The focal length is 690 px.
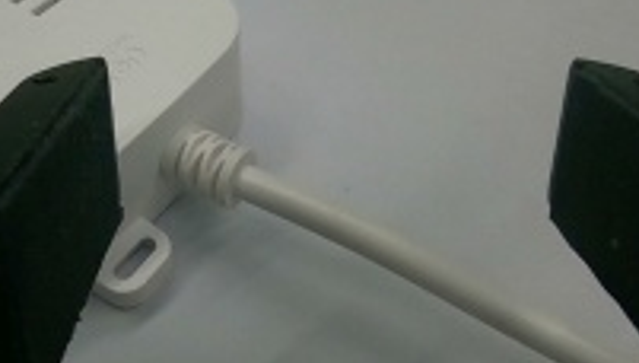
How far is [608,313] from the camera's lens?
0.16m

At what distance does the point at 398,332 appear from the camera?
0.486 feet

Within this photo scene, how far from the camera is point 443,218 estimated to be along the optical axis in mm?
166

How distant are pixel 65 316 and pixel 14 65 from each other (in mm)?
70

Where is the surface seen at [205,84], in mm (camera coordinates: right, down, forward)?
(-24, -20, 143)

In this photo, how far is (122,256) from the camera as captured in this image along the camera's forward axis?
140 millimetres

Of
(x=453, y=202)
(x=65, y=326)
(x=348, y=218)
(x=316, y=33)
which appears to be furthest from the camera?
(x=316, y=33)

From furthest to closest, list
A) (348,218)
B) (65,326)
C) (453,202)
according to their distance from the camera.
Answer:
(453,202) → (348,218) → (65,326)

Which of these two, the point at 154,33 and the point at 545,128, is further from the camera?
the point at 545,128

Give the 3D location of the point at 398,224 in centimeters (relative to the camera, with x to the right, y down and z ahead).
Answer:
(1.8, 1.0, 16.4)

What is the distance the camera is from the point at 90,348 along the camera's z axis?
13.8 centimetres

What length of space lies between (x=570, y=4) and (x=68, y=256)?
0.598 feet

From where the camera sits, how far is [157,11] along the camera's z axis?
149 mm

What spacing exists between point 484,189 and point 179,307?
0.08 m

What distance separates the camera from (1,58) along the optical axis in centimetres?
13.6

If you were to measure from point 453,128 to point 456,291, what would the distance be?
61 mm

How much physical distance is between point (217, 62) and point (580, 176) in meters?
0.08

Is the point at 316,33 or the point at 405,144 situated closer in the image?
the point at 405,144

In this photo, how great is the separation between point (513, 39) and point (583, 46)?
21 millimetres

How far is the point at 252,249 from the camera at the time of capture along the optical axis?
0.15m

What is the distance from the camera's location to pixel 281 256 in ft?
0.51

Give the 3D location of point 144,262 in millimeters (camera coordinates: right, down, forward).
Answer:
(-36, 16, 140)

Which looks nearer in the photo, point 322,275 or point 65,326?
point 65,326
